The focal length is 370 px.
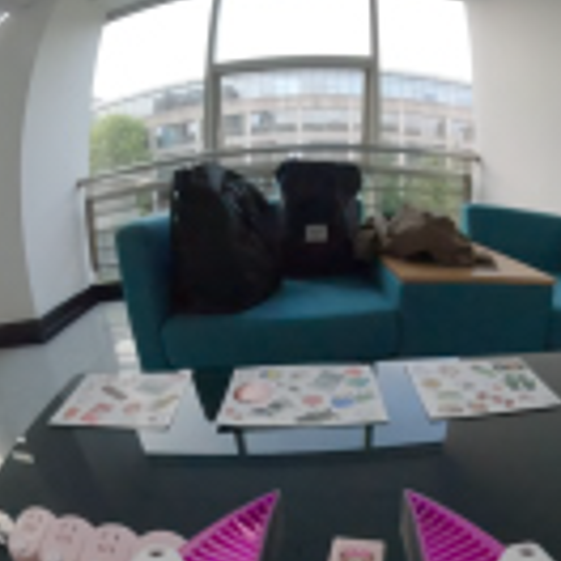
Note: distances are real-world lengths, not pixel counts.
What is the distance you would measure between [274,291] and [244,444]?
2.322 ft

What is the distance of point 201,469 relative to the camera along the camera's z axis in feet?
1.152

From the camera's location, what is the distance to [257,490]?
31.6cm

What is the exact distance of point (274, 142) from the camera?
285.7cm

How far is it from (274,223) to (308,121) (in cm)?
195.6

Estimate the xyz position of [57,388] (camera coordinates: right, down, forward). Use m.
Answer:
(-1.123, 0.459, 1.529)

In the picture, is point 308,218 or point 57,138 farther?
point 57,138

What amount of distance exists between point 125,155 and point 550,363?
3.298m

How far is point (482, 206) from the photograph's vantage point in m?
1.386

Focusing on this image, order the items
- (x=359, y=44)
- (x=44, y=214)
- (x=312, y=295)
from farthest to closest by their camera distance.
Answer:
(x=359, y=44)
(x=44, y=214)
(x=312, y=295)

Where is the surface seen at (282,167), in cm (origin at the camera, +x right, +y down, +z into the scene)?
(-0.2, -42.3, 134.7)

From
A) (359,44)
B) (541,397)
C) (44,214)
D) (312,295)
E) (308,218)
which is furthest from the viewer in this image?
(359,44)

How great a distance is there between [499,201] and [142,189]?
108.14 inches

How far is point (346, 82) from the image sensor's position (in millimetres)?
2710

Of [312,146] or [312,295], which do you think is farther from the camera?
[312,146]

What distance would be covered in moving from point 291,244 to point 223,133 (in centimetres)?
202.5

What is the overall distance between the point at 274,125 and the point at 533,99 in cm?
192.0

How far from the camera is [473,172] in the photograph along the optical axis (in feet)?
8.583

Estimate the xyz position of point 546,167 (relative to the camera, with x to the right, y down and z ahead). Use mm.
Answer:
(1460, -739, 1665)

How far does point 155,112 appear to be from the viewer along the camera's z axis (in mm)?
2844

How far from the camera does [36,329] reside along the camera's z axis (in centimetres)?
216.1

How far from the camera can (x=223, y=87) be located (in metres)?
2.797

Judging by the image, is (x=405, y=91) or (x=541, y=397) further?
(x=405, y=91)
